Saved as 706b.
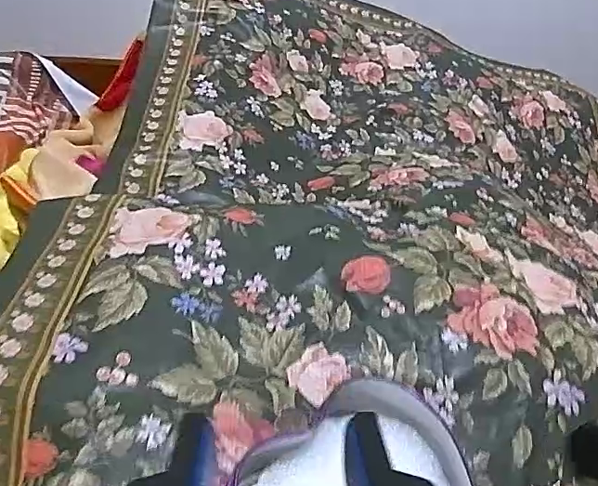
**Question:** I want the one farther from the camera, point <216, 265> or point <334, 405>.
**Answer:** Point <216, 265>.

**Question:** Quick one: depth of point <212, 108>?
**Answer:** 54.6cm.

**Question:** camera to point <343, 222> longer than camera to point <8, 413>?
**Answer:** Yes.

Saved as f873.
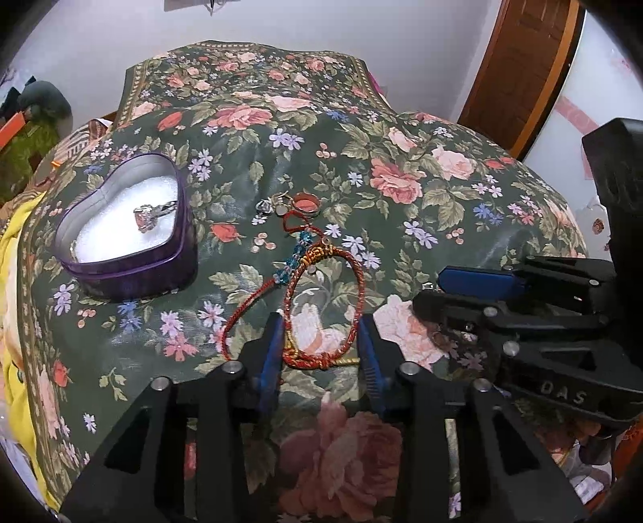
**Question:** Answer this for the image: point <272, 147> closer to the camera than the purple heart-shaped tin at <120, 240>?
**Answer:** No.

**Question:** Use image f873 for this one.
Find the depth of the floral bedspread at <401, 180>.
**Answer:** 20.5cm.

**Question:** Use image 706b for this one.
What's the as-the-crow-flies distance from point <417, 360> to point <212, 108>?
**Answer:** 36.1cm.

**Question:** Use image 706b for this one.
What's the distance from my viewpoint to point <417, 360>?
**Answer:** 27.4cm.

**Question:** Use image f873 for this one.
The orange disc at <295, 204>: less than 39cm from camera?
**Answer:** Yes.

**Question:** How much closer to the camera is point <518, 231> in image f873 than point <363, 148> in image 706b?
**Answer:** 46.1cm.

